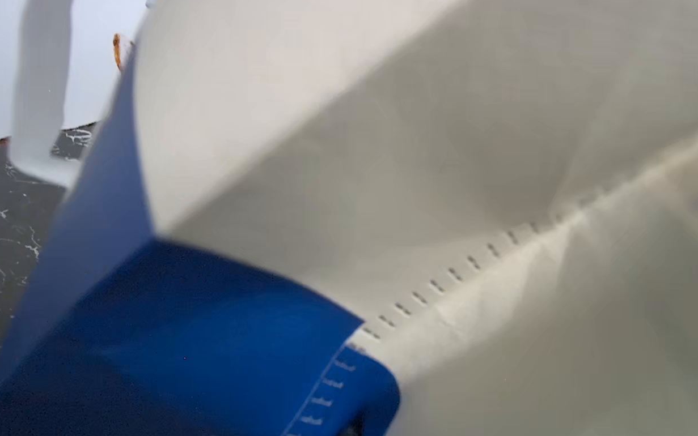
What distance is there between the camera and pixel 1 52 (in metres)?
0.436

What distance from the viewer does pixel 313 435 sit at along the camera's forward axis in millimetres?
84

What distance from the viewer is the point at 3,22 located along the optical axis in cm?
42.8

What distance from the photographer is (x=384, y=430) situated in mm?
80

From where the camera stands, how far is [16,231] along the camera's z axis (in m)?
0.334

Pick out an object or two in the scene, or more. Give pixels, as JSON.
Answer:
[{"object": "bag", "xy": [595, 372]}]

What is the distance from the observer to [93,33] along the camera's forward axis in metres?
0.505
